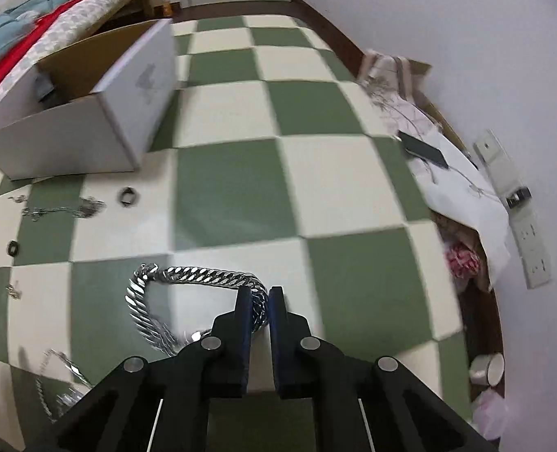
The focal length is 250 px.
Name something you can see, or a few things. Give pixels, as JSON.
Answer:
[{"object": "thick silver chain bracelet", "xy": [189, 274]}, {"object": "cup", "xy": [486, 366]}]

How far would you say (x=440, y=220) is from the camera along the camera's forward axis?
45.7 centimetres

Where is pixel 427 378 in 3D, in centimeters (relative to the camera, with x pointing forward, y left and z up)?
(10.8, -8.9, -8.7)

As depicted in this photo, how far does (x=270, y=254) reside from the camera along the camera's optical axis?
132 millimetres

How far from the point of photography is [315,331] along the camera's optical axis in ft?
0.383

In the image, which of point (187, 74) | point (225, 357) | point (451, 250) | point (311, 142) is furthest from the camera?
point (451, 250)

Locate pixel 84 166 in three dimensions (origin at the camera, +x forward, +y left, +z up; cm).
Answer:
(13.9, 14.0, 4.5)

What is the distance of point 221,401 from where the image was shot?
97mm

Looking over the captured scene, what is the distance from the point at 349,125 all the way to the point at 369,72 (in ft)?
1.681

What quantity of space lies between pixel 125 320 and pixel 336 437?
116 millimetres

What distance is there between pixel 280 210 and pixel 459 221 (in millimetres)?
425

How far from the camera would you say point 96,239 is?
124 mm

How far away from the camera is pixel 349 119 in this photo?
18.6 centimetres

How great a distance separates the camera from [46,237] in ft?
0.389

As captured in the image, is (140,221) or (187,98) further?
(187,98)

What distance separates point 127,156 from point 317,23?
177.0cm

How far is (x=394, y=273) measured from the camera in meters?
0.134

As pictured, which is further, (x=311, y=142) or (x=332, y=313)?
(x=311, y=142)
